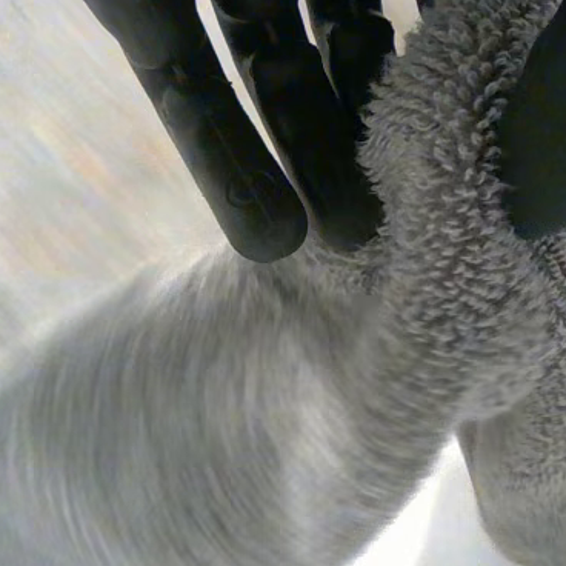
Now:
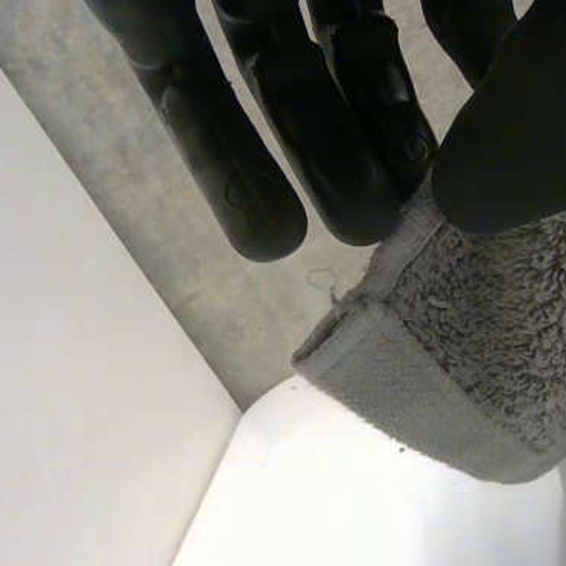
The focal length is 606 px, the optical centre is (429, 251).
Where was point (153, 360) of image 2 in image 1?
out of view
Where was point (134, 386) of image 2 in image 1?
out of view
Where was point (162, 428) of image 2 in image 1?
out of view
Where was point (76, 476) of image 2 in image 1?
out of view
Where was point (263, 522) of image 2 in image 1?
out of view
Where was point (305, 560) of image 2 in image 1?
out of view
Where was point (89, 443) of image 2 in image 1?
out of view
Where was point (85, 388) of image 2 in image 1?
out of view
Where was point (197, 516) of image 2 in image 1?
out of view
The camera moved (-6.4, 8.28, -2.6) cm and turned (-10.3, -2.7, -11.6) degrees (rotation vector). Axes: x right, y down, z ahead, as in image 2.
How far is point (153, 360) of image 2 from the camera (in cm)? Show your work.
Match in image 1: out of view, so can't triangulate
Depth ~ 57.6 cm
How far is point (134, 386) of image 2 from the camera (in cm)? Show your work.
Match in image 1: out of view, so can't triangulate
Depth ~ 53.0 cm
